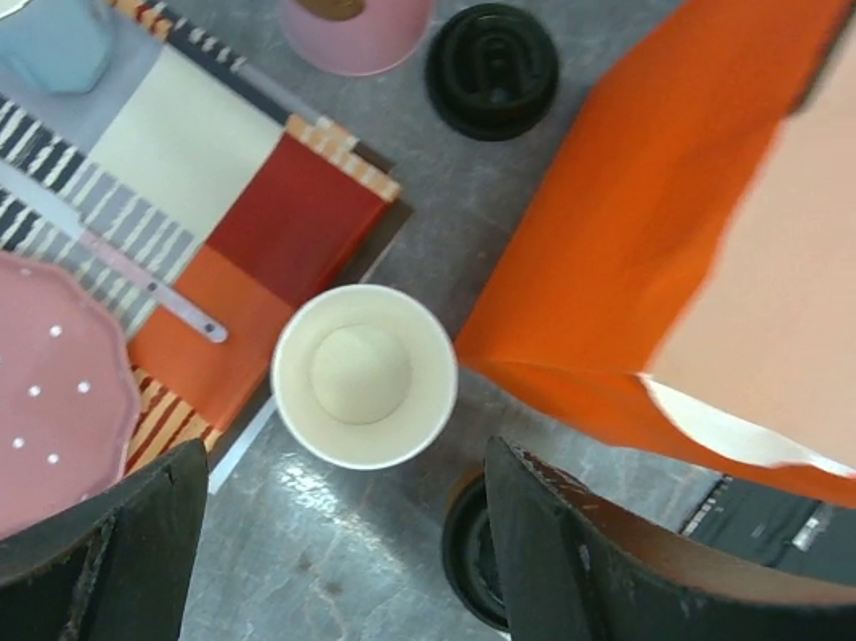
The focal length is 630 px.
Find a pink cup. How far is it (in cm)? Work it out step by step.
Position in the image: (365, 45)
Opposite edges: (283, 28), (426, 28)
Apparent size = 426 - 283 = 143 px
Physical size ≈ 9.1 cm
Depth = focal length * physical size / apparent size = 630 * 9.1 / 143 = 40.1 cm
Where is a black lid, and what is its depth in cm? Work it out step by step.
Position in the image: (493, 63)
Opposite edges: (444, 120), (539, 24)
Apparent size = sqrt((539 - 444)^2 + (120 - 24)^2) = 135 px
Physical size ≈ 8.5 cm
Depth = focal length * physical size / apparent size = 630 * 8.5 / 135 = 39.7 cm
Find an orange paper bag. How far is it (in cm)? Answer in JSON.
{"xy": [665, 307], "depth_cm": 16.2}
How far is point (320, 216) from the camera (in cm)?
41.2
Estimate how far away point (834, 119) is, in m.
0.151
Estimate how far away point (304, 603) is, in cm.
42.0
